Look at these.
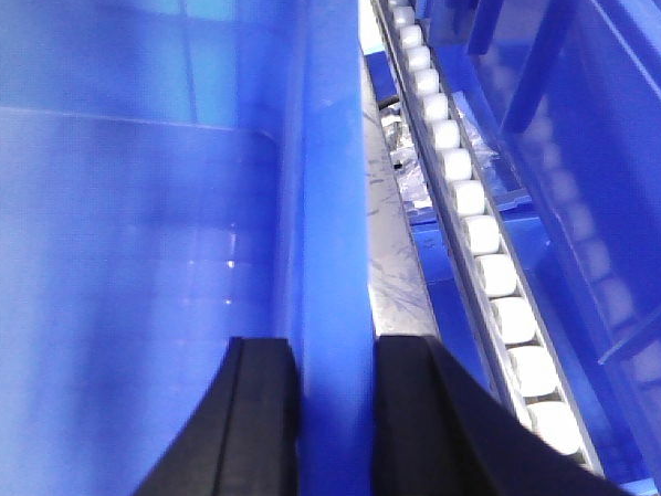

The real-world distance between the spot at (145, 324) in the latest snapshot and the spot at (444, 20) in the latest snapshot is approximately 16.2 inches.
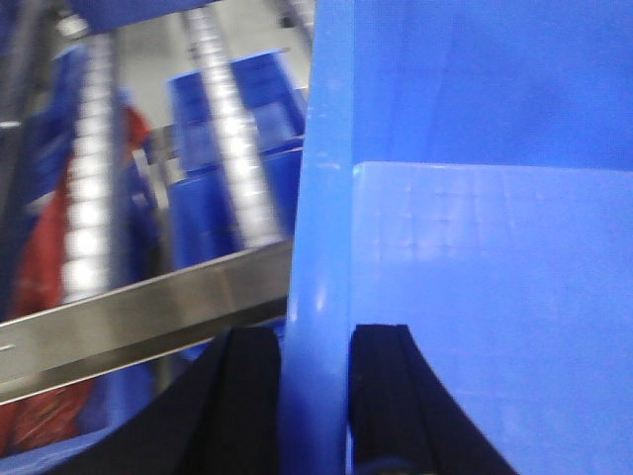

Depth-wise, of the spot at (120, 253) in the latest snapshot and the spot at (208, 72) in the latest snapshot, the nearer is the spot at (120, 253) in the latest snapshot.
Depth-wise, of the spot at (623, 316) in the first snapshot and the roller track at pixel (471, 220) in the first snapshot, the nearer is the spot at (623, 316) in the first snapshot.
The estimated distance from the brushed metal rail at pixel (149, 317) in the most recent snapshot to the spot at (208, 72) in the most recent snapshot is 15.0 inches.
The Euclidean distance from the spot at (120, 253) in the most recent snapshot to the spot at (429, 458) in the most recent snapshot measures 16.7 inches.
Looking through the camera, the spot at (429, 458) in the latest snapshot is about 2.8 inches away.
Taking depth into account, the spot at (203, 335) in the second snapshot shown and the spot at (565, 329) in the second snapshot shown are 10.3 inches apart.
